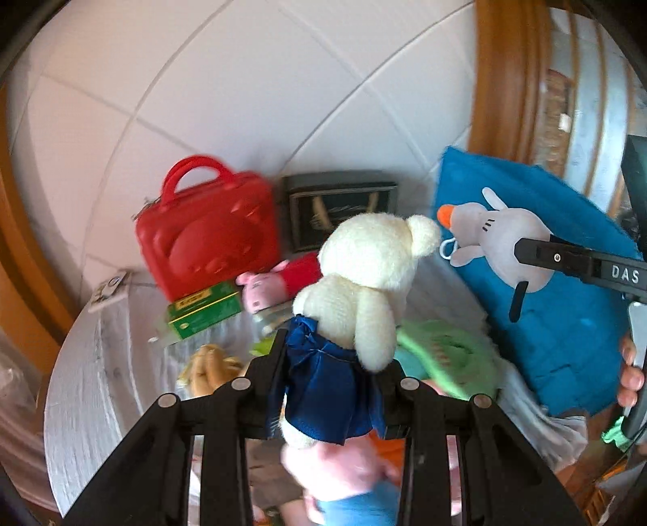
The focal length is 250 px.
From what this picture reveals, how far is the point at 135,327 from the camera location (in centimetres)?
44.8

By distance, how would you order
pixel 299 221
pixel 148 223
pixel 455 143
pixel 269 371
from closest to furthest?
pixel 269 371, pixel 148 223, pixel 299 221, pixel 455 143

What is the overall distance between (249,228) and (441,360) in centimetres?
39.6

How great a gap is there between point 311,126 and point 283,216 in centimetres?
25.6

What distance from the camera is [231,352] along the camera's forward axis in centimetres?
42.0

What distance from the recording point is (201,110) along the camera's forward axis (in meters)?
0.447

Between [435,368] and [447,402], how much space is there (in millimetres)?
213

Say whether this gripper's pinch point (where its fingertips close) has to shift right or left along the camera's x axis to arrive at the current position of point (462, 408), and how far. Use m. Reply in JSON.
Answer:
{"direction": "right", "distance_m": 0.048}

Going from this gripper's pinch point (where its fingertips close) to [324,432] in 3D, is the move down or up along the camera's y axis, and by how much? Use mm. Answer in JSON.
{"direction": "down", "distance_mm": 24}

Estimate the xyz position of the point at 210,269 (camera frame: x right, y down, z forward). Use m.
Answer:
(-0.215, -0.002, 0.451)

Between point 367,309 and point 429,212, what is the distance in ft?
2.838

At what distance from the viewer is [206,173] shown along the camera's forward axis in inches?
20.09

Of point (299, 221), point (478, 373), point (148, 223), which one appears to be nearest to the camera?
point (478, 373)

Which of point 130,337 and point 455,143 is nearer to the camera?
point 130,337

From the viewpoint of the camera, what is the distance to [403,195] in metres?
0.817

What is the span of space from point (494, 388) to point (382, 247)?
0.390 meters

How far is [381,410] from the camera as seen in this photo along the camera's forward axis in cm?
6.8

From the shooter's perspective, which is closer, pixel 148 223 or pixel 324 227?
pixel 148 223

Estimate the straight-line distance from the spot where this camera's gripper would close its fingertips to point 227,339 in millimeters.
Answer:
371

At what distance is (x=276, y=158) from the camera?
1.959 ft

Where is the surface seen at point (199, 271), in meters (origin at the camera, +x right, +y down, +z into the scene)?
(-0.235, 0.002, 0.442)

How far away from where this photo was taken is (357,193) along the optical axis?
22.26 inches

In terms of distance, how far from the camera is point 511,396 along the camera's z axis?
0.299m

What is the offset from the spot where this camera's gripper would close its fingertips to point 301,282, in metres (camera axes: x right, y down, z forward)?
(-0.036, -0.013, 0.333)

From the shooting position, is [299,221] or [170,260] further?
[299,221]

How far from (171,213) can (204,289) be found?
172 mm

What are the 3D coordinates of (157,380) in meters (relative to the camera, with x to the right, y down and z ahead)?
(-0.309, 0.207, 0.362)
